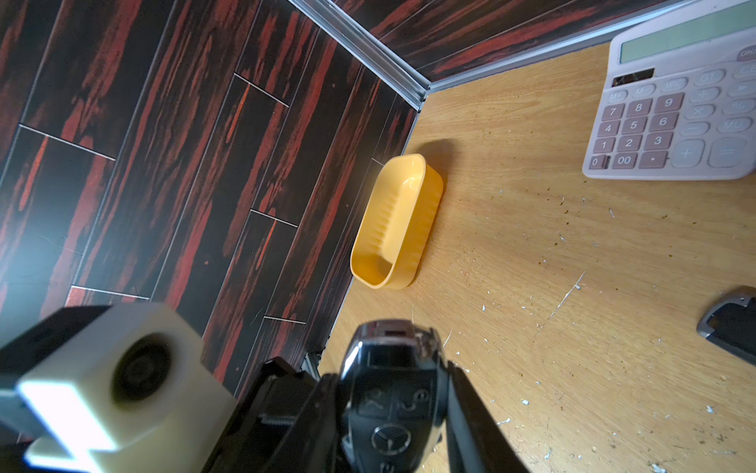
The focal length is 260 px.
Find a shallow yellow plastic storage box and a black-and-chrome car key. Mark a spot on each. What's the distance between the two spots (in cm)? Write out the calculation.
Shallow yellow plastic storage box: pixel (425, 229), depth ≈ 48.1 cm
Black-and-chrome car key: pixel (392, 413), depth ≈ 8.0 cm
Offset in the image plane ≈ 9.6 cm
Depth offset = 48.1 - 8.0 = 40.1 cm
Distance = sqrt(offset in the image plane^2 + depth offset^2) = sqrt(9.6^2 + 40.1^2) = 41.2 cm
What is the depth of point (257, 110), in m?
0.551
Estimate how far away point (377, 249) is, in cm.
58.2
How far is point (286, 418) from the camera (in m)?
0.112
